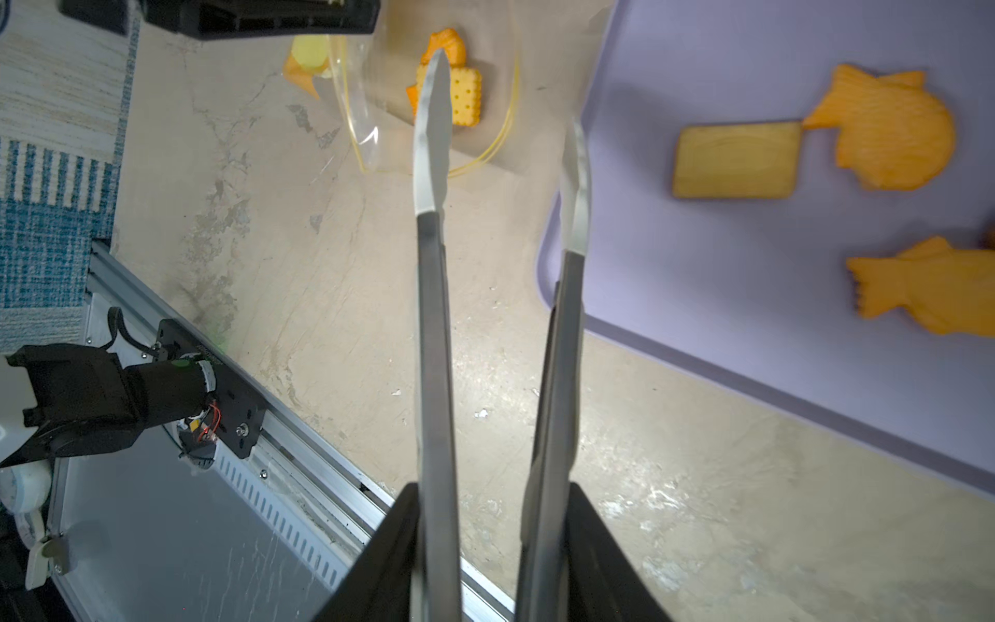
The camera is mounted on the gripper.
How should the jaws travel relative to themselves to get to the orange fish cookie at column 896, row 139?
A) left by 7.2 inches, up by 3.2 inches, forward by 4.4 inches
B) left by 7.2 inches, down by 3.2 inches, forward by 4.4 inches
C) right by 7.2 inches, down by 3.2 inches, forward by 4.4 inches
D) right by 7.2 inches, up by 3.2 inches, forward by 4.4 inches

D) right by 7.2 inches, up by 3.2 inches, forward by 4.4 inches

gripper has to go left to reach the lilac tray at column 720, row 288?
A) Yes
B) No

B) No

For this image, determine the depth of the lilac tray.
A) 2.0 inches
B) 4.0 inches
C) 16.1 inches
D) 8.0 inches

D) 8.0 inches

